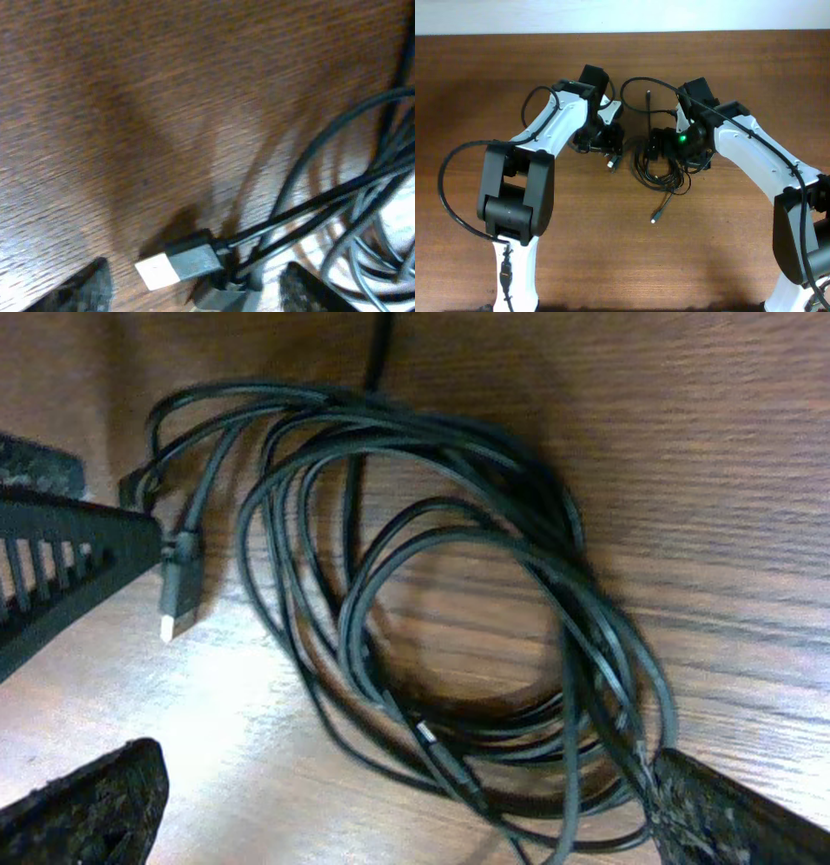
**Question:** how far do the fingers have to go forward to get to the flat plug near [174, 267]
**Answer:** 0.009 m.

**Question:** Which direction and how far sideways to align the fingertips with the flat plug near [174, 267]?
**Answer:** 0.009 m to the left.

